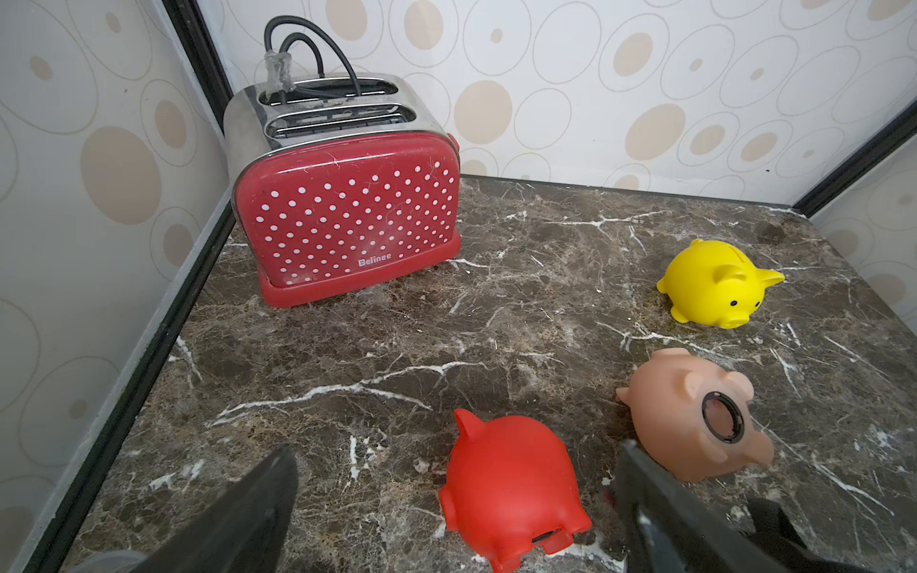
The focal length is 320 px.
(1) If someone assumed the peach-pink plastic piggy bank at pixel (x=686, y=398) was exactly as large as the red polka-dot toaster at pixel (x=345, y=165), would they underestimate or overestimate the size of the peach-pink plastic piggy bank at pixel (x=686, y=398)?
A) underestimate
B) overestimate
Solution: B
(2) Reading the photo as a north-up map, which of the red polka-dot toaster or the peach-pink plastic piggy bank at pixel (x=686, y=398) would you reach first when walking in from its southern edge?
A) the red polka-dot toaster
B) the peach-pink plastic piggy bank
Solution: B
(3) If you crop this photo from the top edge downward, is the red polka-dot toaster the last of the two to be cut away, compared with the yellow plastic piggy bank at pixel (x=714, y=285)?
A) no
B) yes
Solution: A
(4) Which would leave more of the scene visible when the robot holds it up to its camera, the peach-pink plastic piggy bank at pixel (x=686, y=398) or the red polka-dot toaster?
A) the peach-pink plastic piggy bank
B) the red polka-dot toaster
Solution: A
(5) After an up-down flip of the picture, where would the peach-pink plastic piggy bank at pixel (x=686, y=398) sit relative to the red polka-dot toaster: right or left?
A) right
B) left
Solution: A
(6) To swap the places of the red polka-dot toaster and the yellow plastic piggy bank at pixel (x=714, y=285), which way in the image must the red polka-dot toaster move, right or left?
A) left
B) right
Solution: B
